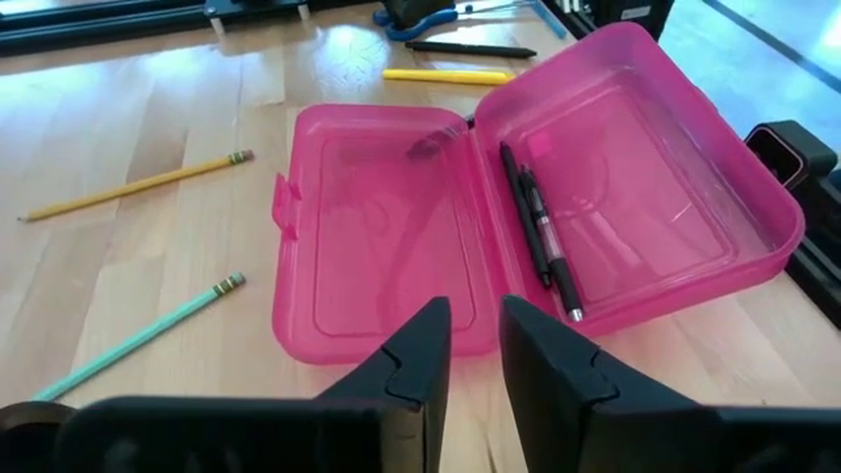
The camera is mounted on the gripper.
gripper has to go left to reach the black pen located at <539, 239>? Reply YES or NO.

NO

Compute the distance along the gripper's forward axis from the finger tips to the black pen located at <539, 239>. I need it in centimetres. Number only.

18.4

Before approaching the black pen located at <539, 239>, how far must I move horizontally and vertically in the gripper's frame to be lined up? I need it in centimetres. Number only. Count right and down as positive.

[6.9, 4.5]

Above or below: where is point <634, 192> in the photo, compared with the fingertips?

above

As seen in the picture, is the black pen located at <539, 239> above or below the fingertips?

above

